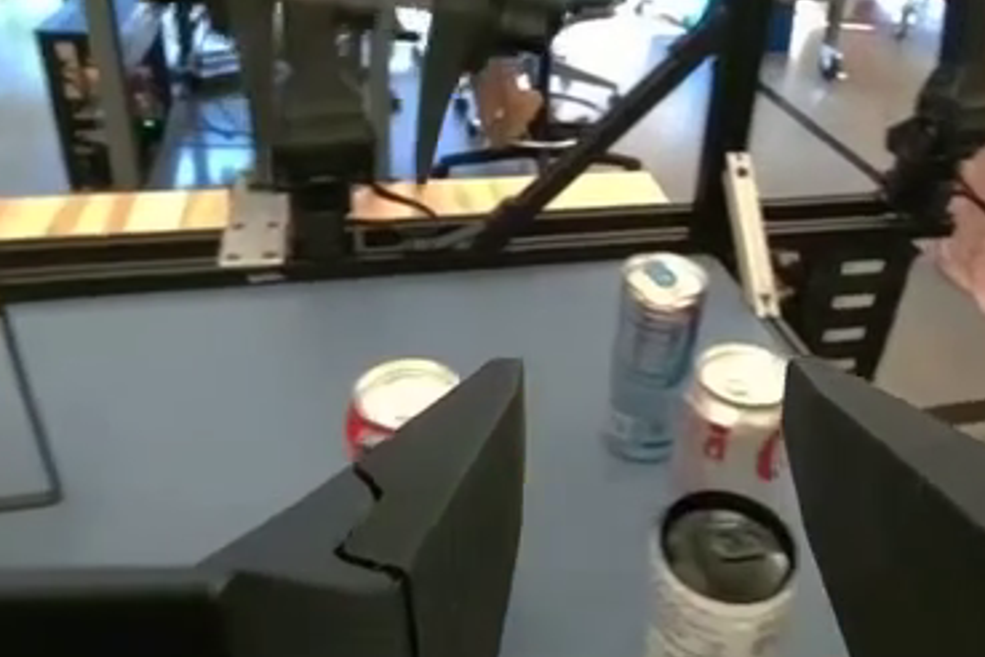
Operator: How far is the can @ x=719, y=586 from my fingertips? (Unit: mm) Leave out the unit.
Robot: 241
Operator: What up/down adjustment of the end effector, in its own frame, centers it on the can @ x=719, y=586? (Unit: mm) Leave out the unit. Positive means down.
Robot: 173
